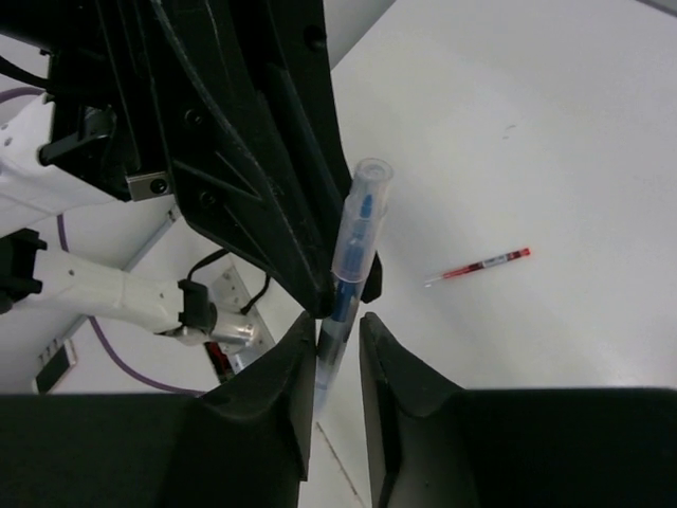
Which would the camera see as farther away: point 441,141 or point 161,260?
Point 161,260
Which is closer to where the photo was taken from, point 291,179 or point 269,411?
Point 269,411
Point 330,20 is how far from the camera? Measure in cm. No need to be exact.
78 centimetres
